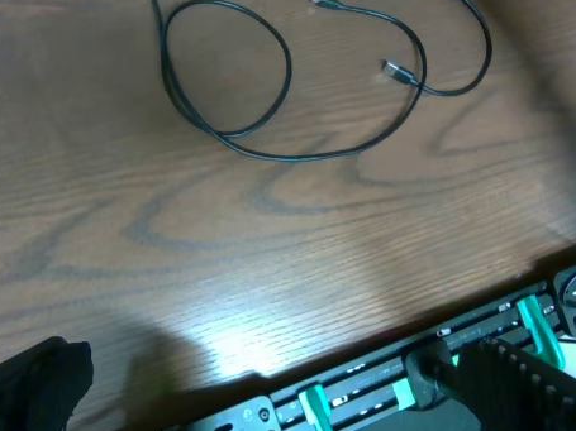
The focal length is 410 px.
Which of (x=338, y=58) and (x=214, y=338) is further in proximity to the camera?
(x=338, y=58)

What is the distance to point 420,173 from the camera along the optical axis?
42.3cm

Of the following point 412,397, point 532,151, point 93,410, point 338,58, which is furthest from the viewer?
point 532,151

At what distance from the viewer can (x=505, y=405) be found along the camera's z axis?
0.256 feet

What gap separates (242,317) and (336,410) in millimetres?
116

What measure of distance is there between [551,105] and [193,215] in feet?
1.35

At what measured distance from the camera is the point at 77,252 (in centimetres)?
34.8

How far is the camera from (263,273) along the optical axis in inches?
14.97

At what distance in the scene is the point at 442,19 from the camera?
446 mm

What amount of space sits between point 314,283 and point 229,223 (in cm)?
9.8

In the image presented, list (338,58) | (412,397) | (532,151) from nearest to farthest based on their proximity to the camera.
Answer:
(412,397), (338,58), (532,151)

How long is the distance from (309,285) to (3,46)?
0.35 metres

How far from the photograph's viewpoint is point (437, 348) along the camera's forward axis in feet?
1.23

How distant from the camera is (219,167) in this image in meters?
0.38

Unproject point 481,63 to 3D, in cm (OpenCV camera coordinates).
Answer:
(21.0, -16.5, 45.1)

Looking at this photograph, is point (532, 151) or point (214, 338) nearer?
point (214, 338)

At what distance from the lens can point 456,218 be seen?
0.43 meters

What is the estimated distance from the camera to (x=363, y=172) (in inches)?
16.15

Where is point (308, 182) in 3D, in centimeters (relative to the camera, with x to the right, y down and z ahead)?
(1.9, -3.2, 39.7)

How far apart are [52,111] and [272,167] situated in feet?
0.66

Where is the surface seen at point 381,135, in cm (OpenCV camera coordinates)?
(9.4, -8.0, 41.7)

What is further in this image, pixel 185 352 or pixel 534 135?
pixel 534 135

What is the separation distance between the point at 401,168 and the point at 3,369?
39.3cm
